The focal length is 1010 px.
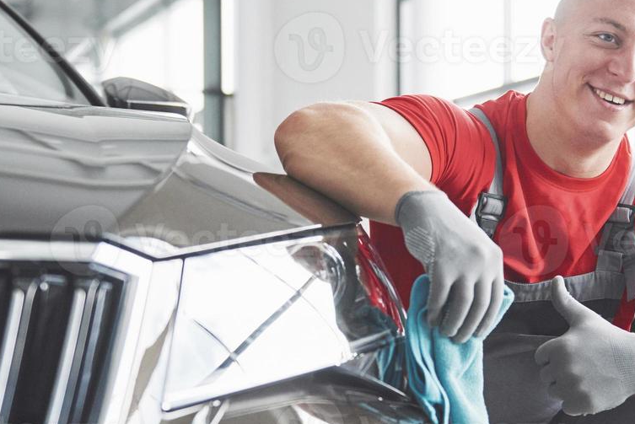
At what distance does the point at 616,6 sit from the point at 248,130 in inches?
361

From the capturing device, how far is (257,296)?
2.85 ft

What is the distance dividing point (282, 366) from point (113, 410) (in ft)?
0.53

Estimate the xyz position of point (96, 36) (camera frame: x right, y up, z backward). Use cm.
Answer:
(-241, 191, -1128)

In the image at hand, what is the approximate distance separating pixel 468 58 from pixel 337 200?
24.9ft

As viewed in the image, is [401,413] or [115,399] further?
[401,413]

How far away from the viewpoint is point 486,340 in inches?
57.0

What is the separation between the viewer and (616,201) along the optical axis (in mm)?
1600

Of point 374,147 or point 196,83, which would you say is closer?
point 374,147

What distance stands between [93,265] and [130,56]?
10.8 metres

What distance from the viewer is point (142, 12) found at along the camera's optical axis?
36.5ft

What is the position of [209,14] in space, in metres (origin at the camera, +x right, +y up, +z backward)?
(-1.16, 2.13, -11.13)

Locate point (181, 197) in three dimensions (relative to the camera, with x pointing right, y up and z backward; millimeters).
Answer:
(-121, 12, -910)

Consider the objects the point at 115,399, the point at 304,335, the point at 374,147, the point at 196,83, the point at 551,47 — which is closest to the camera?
the point at 115,399

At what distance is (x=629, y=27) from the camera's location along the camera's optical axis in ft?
5.34

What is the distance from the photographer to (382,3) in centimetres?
959

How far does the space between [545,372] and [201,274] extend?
2.10 feet

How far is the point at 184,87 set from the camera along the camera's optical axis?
11.1 meters

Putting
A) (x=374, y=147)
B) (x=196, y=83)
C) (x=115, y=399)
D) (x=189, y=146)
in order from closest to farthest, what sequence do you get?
(x=115, y=399) < (x=189, y=146) < (x=374, y=147) < (x=196, y=83)

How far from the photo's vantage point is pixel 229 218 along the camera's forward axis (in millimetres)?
911

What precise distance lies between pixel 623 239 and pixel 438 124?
13.5 inches

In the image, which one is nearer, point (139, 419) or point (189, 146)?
point (139, 419)

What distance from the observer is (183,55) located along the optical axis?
36.8ft
